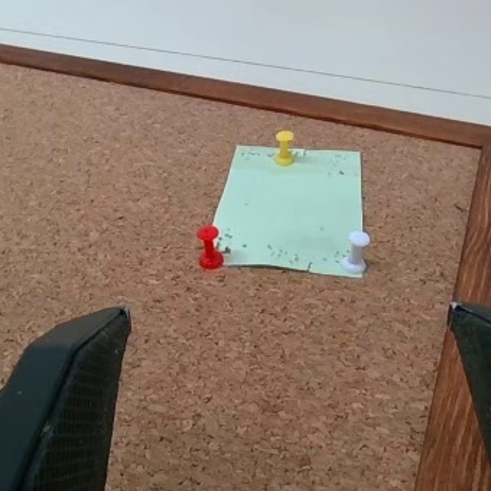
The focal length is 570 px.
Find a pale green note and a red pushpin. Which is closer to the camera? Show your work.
Pale green note: pixel (292, 208), depth ≈ 20.0 cm
Red pushpin: pixel (211, 247), depth ≈ 17.5 cm
Compare the depths: 17.5 < 20.0
Closer to the camera: red pushpin
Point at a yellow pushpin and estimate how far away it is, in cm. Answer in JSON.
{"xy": [285, 145], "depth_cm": 22.1}
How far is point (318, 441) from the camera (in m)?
0.133
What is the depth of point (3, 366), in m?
0.151
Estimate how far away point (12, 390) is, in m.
0.069
